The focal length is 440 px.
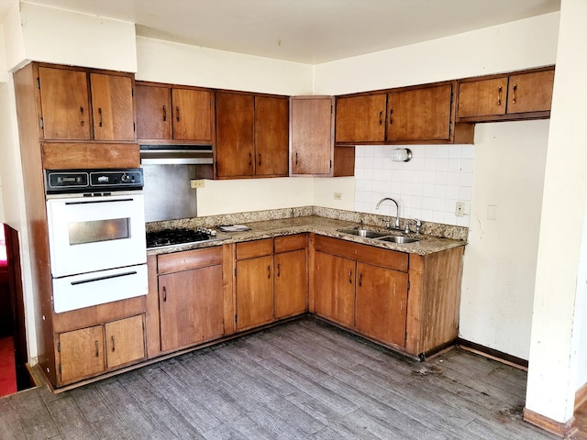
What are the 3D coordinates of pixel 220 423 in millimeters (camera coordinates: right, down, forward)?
(-441, 1228, 2658)

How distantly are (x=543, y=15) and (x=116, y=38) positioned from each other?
2.85 m

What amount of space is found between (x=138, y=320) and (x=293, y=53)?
2666mm

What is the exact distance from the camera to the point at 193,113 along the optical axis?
12.1ft

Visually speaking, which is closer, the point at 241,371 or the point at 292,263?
the point at 241,371

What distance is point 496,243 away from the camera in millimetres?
3418

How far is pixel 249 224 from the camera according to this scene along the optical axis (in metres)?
4.44

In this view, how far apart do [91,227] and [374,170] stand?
2.59 metres

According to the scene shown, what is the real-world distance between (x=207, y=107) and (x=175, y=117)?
0.31 meters

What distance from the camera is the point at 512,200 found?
330cm

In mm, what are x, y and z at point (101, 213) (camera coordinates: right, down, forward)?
(-1276, -46, 2920)

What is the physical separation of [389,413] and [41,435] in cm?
207

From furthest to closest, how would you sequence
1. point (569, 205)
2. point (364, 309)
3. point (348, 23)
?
point (364, 309) → point (348, 23) → point (569, 205)

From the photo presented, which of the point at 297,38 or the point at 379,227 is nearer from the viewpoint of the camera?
the point at 297,38

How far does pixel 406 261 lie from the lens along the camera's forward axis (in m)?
3.38

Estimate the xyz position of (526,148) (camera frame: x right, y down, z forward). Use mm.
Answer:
(1693, -515, 3189)

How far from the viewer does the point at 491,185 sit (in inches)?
134

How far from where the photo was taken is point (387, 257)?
3.51 meters

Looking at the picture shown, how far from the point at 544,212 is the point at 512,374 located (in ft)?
4.60

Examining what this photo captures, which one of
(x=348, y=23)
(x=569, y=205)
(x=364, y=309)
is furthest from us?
(x=364, y=309)

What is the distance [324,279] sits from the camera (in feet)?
13.6

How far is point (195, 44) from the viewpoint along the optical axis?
3.72 meters

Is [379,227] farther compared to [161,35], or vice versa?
[379,227]
